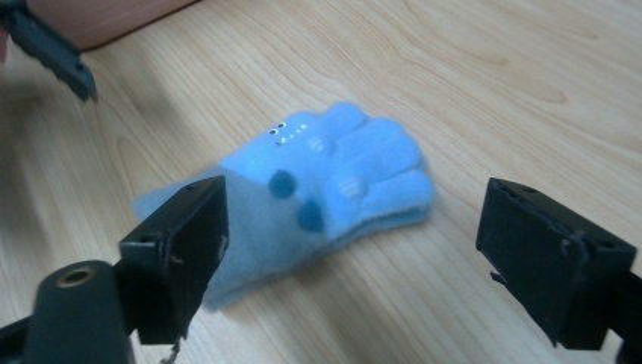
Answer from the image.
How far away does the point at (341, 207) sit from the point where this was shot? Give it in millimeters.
151 mm.

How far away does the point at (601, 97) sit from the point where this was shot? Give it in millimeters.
194 mm.

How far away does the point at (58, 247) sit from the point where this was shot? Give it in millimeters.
172 mm.

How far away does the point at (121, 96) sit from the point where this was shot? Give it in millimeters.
221 mm.

